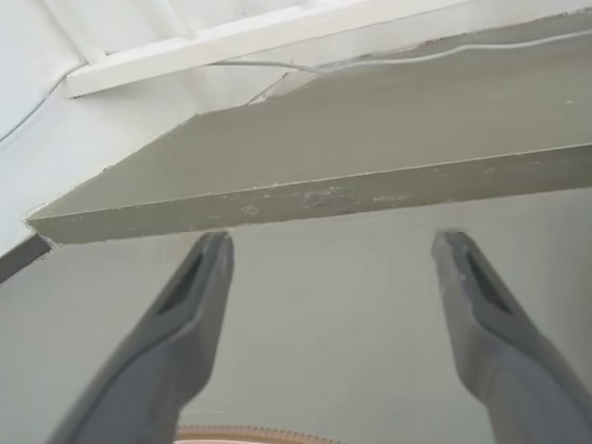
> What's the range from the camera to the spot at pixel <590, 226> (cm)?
The camera is 58.1 cm from the spot at pixel <590, 226>.
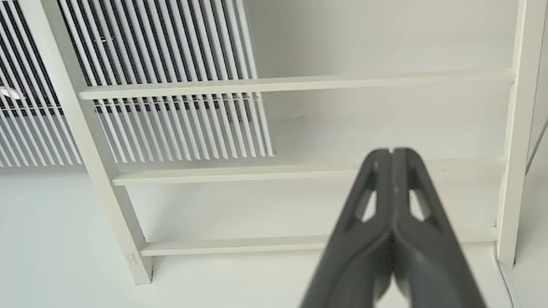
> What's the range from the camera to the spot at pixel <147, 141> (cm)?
The camera is 103.4 cm from the spot at pixel <147, 141>.
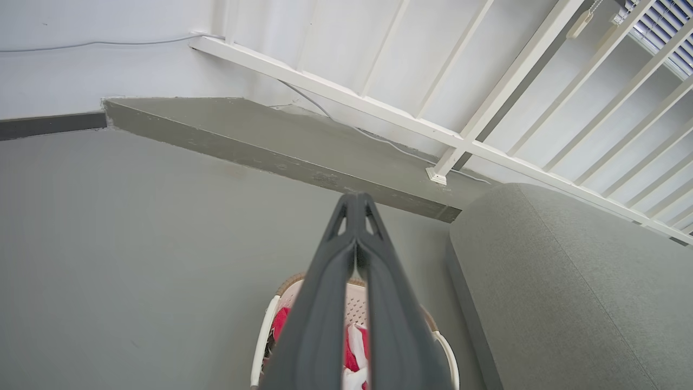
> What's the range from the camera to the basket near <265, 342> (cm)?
The camera is 32.4 cm from the basket near <265, 342>.
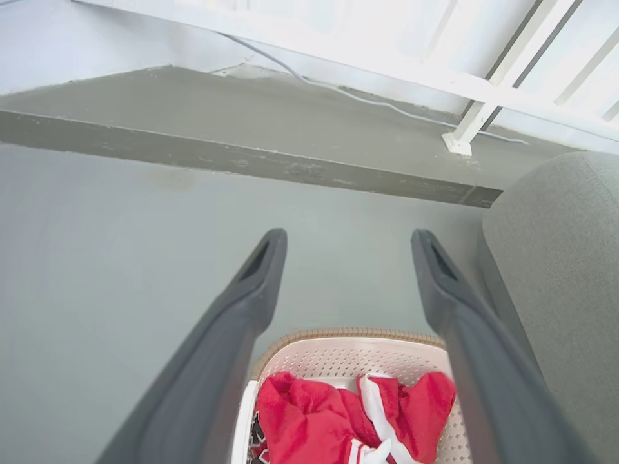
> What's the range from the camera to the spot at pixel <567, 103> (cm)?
The camera is 70.5 cm from the spot at pixel <567, 103>.
